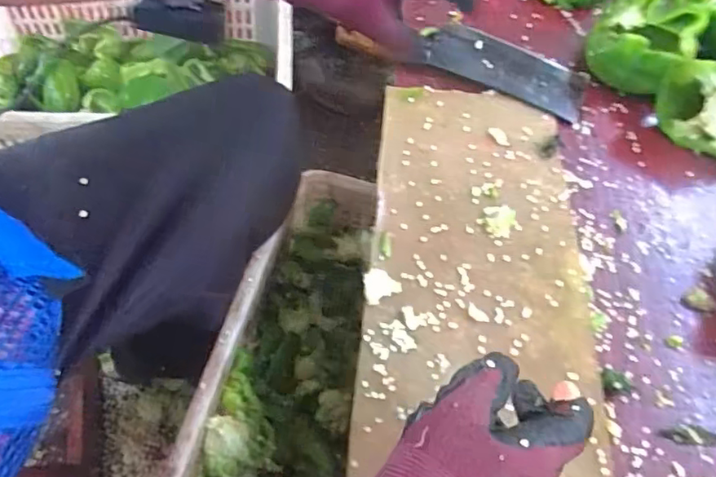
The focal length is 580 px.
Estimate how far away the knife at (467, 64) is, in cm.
60.9
